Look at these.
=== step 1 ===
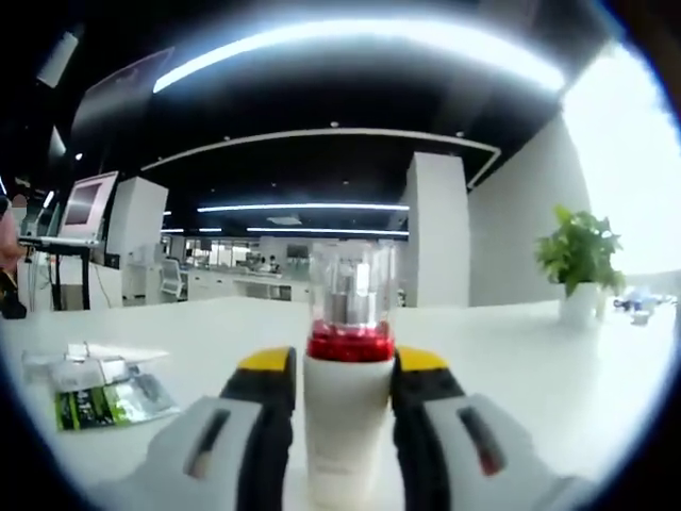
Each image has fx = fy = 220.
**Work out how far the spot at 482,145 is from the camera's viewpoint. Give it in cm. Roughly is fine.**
It's roughly 225 centimeters from the lens.

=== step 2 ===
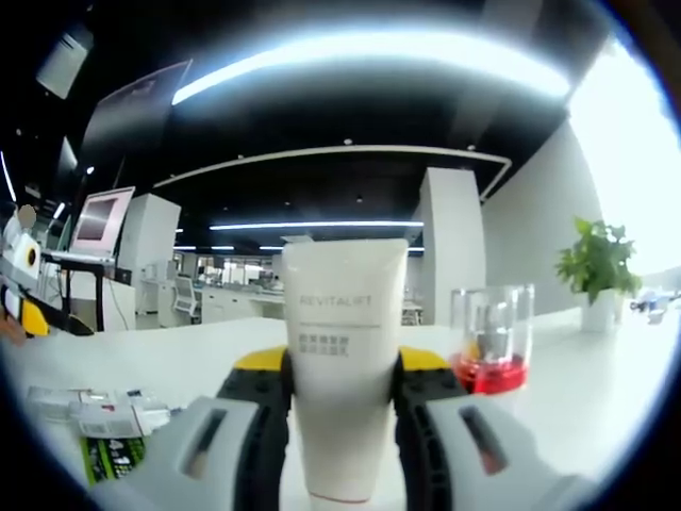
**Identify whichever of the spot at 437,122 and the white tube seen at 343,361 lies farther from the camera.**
I think the spot at 437,122.

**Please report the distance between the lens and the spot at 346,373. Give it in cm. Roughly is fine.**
9 centimeters.

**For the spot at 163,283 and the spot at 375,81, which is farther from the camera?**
I think the spot at 163,283.

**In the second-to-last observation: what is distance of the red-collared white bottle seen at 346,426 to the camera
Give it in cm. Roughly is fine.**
Around 9 centimeters.

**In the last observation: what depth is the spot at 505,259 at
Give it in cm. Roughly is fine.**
Somewhere near 248 centimeters.

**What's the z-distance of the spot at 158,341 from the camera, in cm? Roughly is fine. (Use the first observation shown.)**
It's 30 centimeters away.

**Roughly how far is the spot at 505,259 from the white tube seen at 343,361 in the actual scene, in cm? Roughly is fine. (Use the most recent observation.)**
I'd say 333 centimeters.

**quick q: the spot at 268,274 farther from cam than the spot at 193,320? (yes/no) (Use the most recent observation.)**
Yes

